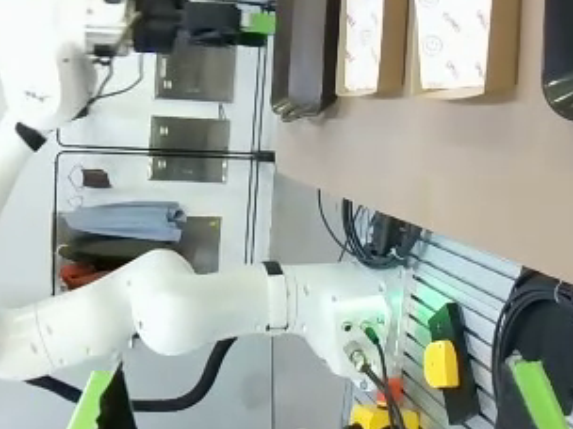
1. Is the distance from the camera to the surface at column 564, row 375 greater than the distance to the surface at column 323, row 384? Yes or no?
no
2. how far the surface at column 379, row 42 from the surface at column 564, row 375
(in cm) Round it. Say it as you would aloud.
thirty-nine centimetres
3. So how far away from us is the surface at column 119, row 258 in this picture (cm)? Round it. Say it as you would aloud.
four hundred ten centimetres
